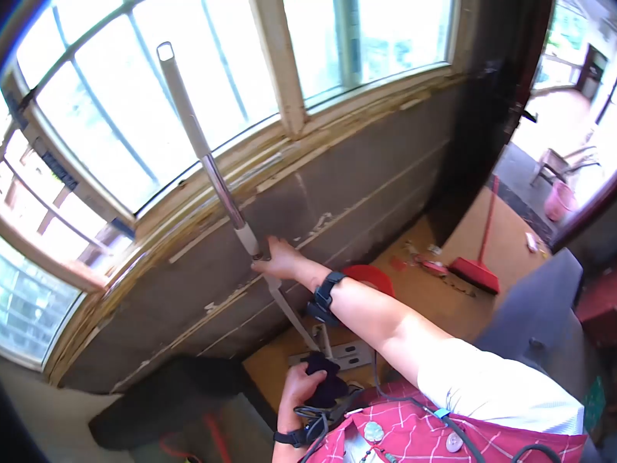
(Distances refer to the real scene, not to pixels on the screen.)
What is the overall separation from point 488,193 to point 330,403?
167.6 centimetres

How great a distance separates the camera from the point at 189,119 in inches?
12.18

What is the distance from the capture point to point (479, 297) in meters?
1.059

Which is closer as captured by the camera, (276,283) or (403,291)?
(276,283)

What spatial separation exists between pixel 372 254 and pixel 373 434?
3.593ft

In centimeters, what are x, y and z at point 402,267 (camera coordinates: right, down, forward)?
(52.1, 20.2, 124.2)

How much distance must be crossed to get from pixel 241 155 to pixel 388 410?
51.6 cm

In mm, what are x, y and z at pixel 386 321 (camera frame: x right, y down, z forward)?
(106, 125, 297)

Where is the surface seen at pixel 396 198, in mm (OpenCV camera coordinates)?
(373, -144, 956)

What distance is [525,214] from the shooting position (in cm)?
116.8

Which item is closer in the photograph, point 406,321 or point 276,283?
point 406,321

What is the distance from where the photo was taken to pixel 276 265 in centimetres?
44.3

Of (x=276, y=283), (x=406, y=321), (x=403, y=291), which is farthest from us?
(x=403, y=291)

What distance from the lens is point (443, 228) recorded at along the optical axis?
1583 mm

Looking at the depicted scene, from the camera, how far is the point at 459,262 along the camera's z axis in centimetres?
114.6

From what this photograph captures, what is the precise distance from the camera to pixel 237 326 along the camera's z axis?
0.903 meters

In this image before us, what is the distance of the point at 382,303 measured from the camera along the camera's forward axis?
31.5 cm

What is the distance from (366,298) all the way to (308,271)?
0.116 meters

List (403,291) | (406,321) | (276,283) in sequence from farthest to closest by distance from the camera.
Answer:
(403,291) > (276,283) > (406,321)

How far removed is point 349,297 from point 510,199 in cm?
171.9

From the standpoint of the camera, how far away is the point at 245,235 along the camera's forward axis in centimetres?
48.5

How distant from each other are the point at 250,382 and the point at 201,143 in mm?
1112
